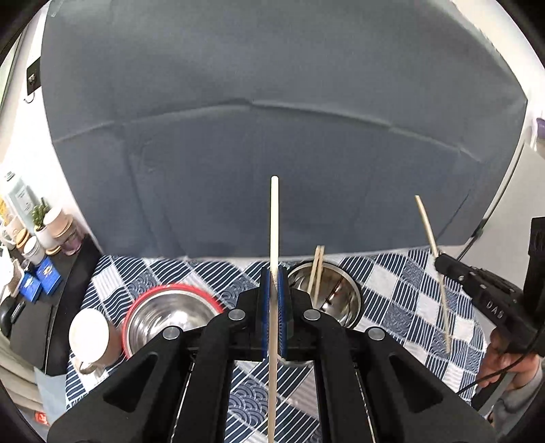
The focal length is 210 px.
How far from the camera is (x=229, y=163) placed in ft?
0.943

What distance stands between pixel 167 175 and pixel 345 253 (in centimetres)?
40.7

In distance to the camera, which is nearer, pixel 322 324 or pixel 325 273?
pixel 322 324

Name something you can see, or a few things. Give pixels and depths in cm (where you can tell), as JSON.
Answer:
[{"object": "blue checked tablecloth", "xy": [409, 300], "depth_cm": 39.0}, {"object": "black metal-lined holder", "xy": [336, 300], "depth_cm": 26.3}, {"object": "wooden chopstick", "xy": [274, 221]}, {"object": "paper cup", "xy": [90, 334]}, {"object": "grey sofa", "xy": [273, 136], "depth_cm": 26.4}, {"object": "red-rimmed steel bowl", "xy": [163, 316], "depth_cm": 29.9}]

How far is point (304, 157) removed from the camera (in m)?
0.290

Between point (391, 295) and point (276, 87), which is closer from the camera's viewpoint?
point (276, 87)

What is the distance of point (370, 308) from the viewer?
14.90 inches

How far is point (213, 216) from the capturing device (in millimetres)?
354

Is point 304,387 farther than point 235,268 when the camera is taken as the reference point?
No

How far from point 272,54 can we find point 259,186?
7.64 inches

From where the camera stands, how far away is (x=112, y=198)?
30.3 cm

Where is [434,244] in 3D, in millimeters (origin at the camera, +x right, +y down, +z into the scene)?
(178, 25, 178)

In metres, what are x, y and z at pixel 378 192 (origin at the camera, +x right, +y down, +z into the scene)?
(0.197, -0.054, 0.348)

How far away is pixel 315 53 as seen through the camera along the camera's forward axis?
189mm

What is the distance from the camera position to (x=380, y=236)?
0.442 m

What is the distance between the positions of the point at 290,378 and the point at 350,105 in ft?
1.388

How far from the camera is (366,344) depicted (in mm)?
60

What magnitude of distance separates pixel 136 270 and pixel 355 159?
484mm
